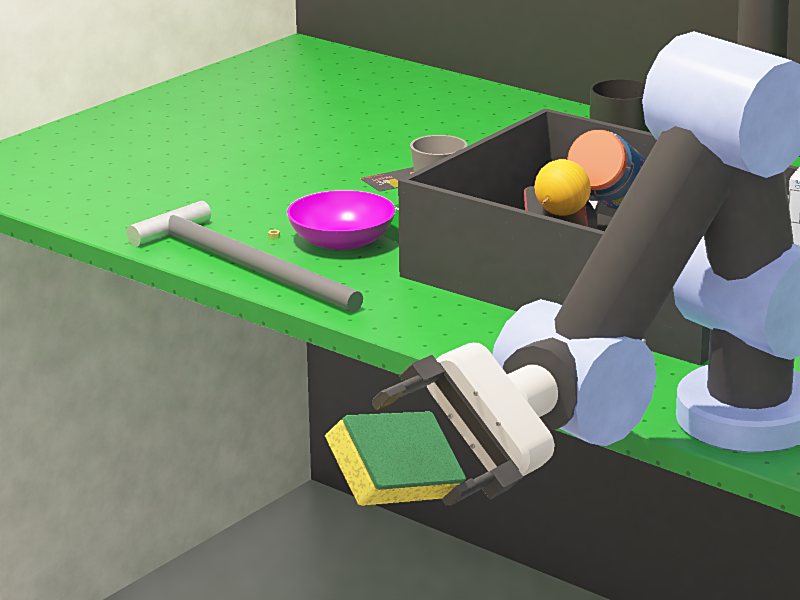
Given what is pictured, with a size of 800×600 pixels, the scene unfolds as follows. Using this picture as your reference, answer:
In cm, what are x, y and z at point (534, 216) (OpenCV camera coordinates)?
(14.7, -9.1, 239.5)

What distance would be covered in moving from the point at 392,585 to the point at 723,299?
141.6cm

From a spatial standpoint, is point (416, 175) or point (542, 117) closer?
point (416, 175)

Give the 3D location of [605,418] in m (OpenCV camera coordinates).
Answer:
(0.195, 0.112, 2.085)

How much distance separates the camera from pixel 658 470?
3223 millimetres

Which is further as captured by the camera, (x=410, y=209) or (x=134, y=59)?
(x=134, y=59)

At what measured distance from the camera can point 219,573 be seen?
3.455 metres

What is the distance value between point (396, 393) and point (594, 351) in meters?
0.239

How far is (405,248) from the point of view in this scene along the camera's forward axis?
2527mm

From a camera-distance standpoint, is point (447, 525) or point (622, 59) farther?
point (447, 525)

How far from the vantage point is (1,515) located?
316.9 centimetres

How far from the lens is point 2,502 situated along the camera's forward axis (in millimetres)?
3163

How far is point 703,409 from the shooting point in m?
2.158

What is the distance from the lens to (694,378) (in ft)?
7.285

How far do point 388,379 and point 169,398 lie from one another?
14.34 inches

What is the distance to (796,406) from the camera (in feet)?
7.093

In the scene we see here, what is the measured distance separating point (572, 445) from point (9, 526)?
2.768 feet

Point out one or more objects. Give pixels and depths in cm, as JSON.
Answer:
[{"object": "jar", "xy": [607, 165], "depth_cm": 252.7}, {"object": "sponge", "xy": [394, 457], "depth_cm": 184.3}]
